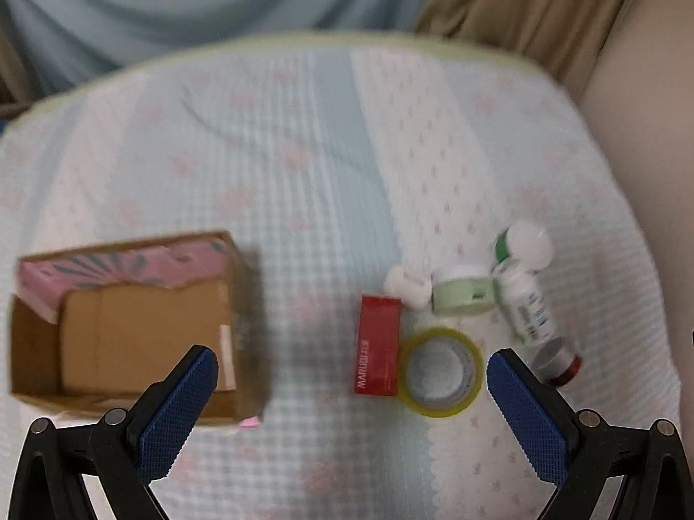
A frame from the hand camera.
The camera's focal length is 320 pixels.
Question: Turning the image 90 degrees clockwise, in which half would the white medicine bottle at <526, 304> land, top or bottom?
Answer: Bottom.

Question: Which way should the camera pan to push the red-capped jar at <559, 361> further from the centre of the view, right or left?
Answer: Left.

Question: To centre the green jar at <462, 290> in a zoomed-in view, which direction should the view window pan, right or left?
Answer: Right.

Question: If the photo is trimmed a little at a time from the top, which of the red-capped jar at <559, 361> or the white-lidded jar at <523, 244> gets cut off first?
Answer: The white-lidded jar.

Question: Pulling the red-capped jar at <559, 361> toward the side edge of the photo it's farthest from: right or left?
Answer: Left.

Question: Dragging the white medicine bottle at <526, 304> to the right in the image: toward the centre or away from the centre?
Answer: Away from the centre.

